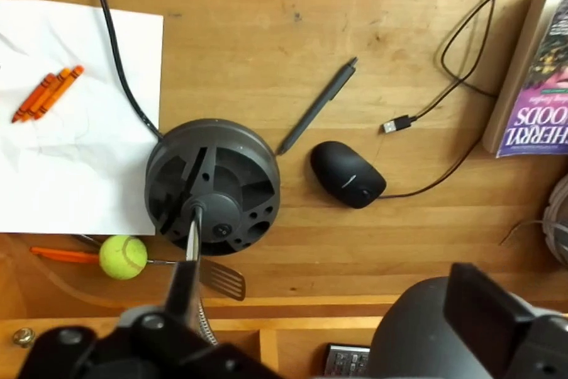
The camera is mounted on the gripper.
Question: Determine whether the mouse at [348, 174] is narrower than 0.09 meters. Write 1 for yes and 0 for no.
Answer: 1

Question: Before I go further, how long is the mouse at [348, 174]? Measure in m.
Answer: 0.103 meters.

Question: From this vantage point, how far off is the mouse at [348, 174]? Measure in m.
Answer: 0.565 meters.

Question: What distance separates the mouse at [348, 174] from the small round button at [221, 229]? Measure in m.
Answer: 0.171 meters.

